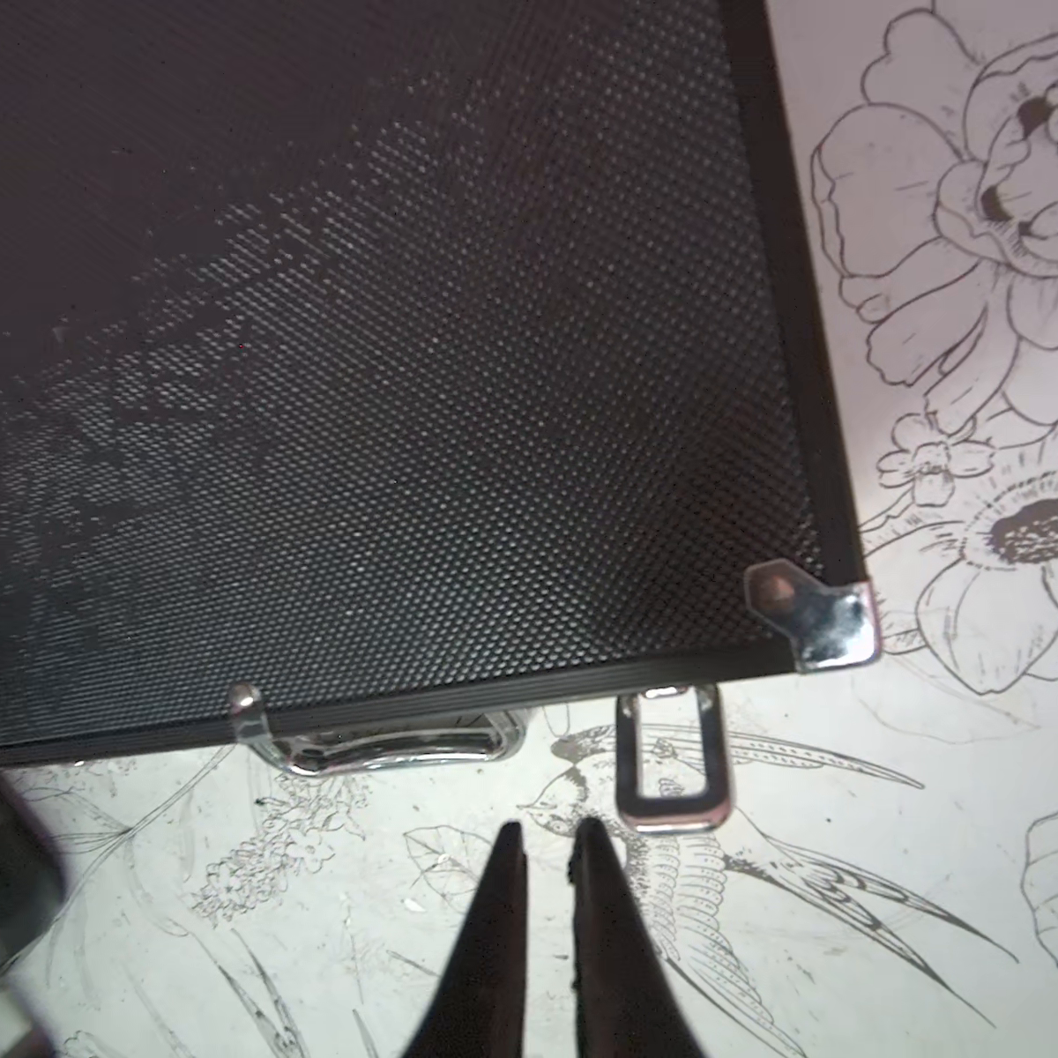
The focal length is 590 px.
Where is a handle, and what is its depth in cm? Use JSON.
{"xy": [394, 748], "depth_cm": 21.4}
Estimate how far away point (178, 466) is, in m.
0.150
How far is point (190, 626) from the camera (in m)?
0.157
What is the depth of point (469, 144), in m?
0.117
